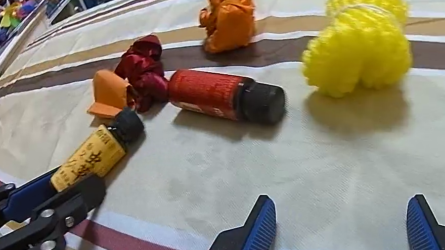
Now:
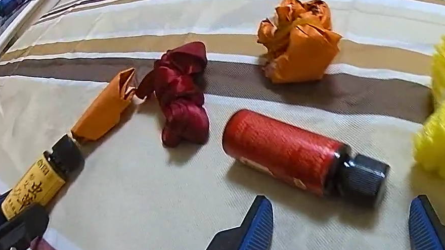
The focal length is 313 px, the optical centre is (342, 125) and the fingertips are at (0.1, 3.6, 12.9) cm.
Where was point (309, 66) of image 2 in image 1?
[233, 35]
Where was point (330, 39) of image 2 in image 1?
[246, 11]
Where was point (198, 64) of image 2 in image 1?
[156, 48]
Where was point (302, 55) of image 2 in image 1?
[227, 27]
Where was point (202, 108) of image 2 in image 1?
[158, 78]
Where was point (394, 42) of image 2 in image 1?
[311, 12]
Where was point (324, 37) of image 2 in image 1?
[241, 10]
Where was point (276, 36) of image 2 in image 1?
[210, 18]
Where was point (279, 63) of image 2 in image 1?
[213, 38]
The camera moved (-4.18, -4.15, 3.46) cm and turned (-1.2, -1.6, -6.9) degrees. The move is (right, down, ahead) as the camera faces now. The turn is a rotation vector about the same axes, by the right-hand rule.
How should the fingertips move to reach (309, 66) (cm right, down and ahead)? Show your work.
Match in image 1: (233, 35)
Lens distortion: too large to triangulate
Estimated depth ≈ 16.0 cm
Right of the camera = (x - centre x) · depth / focal length = (309 - 342) · 16.0 / 313 = -1.7 cm
Down from the camera = (y - centre y) · depth / focal length = (66 - 125) · 16.0 / 313 = -3.0 cm
From the fingertips = (right, down, depth) - fingertips = (-1.7, -3.0, 16.0) - (0.1, 3.6, 12.9) = (-1.8, -6.6, 3.1) cm
Between the fingers? no
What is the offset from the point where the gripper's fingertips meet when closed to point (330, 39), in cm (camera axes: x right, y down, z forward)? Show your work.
Match in image 1: (246, 11)
Lens distortion: too large to triangulate
Estimated depth ≈ 15.2 cm
Right of the camera = (x - centre x) · depth / focal length = (330 - 342) · 15.2 / 313 = -0.6 cm
Down from the camera = (y - centre y) · depth / focal length = (39 - 125) · 15.2 / 313 = -4.2 cm
From the fingertips = (right, down, depth) - fingertips = (-0.6, -4.2, 15.2) - (0.1, 3.6, 12.9) = (-0.7, -7.8, 2.3) cm
Between the fingers? no
